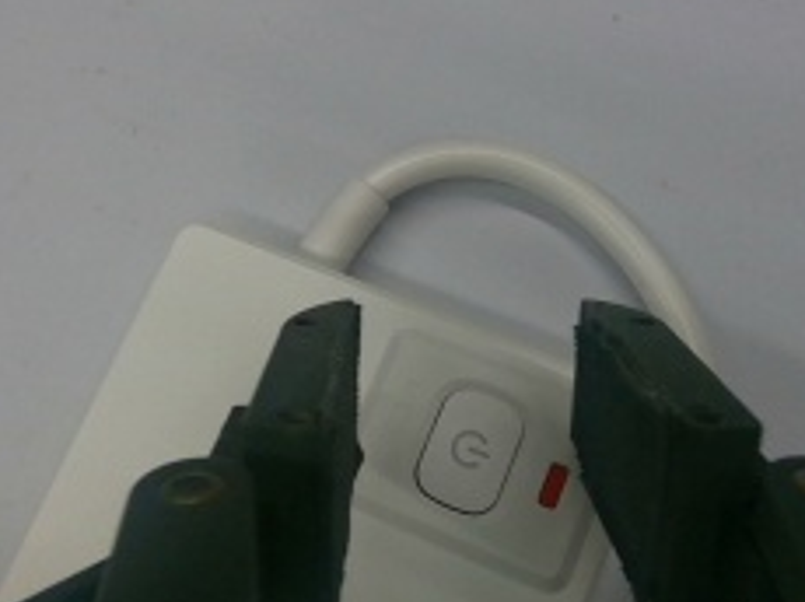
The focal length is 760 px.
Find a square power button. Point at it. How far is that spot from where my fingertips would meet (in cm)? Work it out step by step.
Where the fingertips would meet: at (461, 362), depth ≈ 11.2 cm
Square power button: at (470, 446), depth ≈ 11.6 cm
Forward = object depth - fingertip depth = 11.6 - 11.2 = 0.4 cm
Right of the fingertips ≈ 0.2 cm
Down from the fingertips ≈ 1.3 cm
Total distance = √(forward² + right² + down²) = √(0.4² + 0.2² + 1.3²) = 1.4 cm
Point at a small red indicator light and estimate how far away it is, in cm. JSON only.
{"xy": [554, 484], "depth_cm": 11.4}
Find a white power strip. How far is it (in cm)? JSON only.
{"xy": [477, 537], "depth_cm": 11.4}
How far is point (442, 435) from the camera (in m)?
0.117
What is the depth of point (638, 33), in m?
0.158
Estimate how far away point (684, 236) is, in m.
0.147
